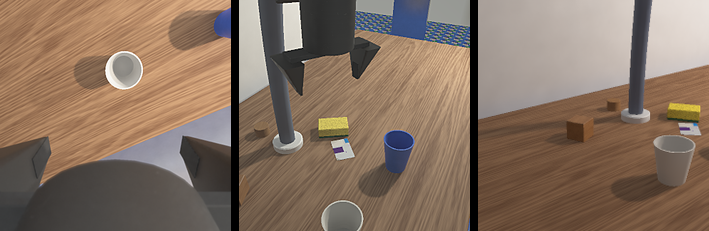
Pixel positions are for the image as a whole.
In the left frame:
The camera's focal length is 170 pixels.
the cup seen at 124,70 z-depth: 458 millimeters
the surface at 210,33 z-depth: 422 millimeters
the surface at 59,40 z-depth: 437 millimeters
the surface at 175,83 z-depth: 471 millimeters
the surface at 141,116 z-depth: 513 millimeters
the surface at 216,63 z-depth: 448 millimeters
